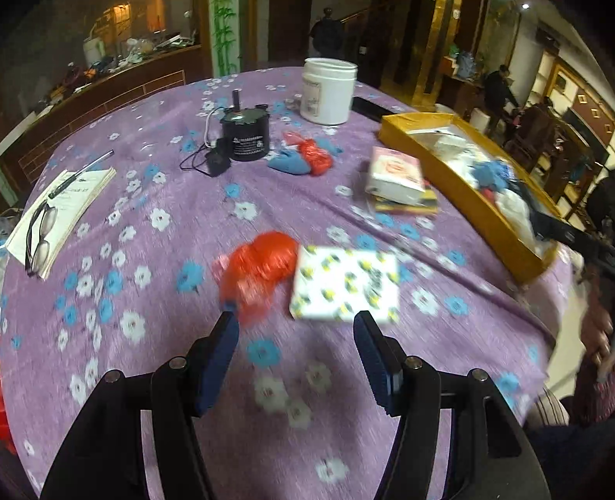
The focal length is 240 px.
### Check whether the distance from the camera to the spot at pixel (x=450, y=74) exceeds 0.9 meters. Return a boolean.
True

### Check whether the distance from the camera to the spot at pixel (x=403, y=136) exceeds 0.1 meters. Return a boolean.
True

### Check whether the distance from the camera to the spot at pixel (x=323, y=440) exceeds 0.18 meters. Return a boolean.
False

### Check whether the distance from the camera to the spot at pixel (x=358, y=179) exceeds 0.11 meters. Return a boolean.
True

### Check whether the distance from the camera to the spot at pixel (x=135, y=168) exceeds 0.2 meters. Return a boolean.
True

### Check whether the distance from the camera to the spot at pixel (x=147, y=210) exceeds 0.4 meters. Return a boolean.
False

